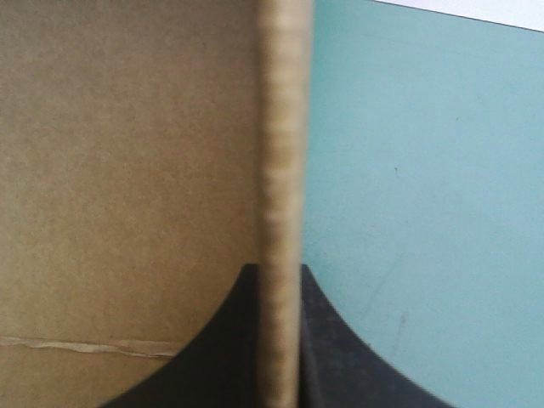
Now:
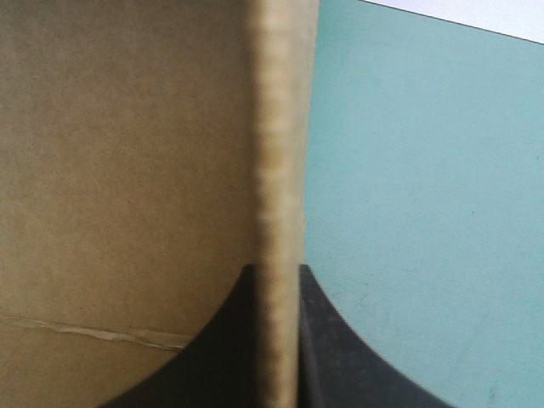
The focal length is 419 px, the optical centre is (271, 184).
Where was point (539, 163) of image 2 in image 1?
[451, 118]
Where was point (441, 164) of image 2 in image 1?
[365, 124]
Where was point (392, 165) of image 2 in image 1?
[323, 127]
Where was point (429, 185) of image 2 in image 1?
[354, 143]
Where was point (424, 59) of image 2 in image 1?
[356, 34]
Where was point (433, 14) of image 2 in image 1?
out of view
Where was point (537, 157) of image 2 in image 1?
[450, 113]
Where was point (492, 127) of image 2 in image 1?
[412, 90]
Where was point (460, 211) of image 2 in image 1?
[379, 163]
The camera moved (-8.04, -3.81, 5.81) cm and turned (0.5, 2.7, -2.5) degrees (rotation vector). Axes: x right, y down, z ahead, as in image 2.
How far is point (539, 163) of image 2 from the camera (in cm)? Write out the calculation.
In image 1: (451, 118)
Lens distortion: small
Without the rotation = (451, 118) rotated by (-0.5, -2.7, 2.5) degrees = (430, 130)
Shift in x = 430 - 539 = -109 px
Pixels from centre = 430 - 271 = 159 px
Depth = (focal length * move right - pixels from centre * move ahead) / shift = (419 * (-8.04) - 159 * 5.81) / (-109) = (-3368.76 - 923.79) / (-109) = -4292.55 / (-109) = 39.4 cm
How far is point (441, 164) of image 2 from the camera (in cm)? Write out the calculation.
In image 1: (365, 124)
Lens distortion: small
Without the rotation = (365, 124) rotated by (-0.5, -2.7, 2.5) degrees = (347, 132)
Shift in x = 347 - 441 = -94 px
Pixels from centre = 347 - 271 = 76 px
Depth = (focal length * move right - pixels from centre * move ahead) / shift = (419 * (-8.04) - 76 * 5.81) / (-94) = (-3368.76 - 441.56) / (-94) = -3810.32 / (-94) = 40.5 cm
